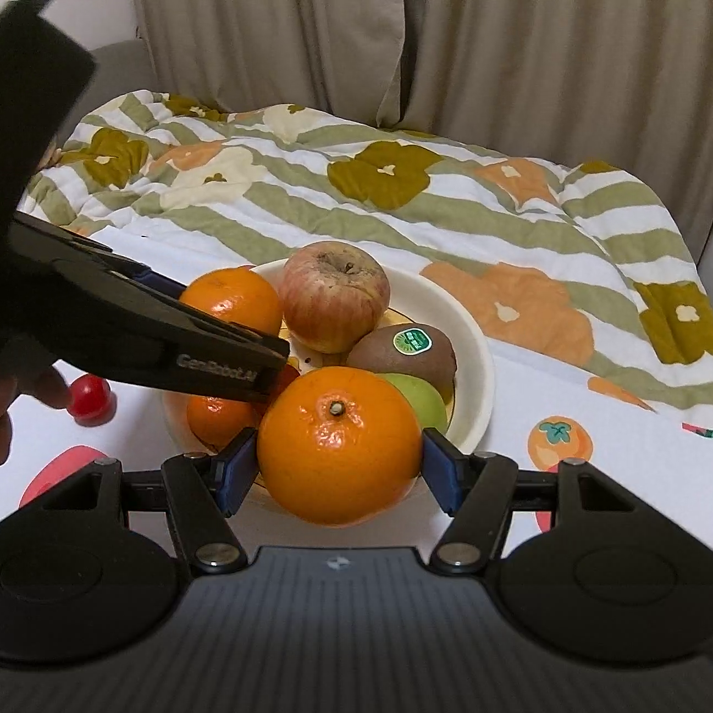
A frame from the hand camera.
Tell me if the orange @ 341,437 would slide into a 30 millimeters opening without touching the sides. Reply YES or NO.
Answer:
NO
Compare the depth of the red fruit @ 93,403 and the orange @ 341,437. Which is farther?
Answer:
The red fruit
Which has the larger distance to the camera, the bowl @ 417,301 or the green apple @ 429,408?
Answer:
The bowl
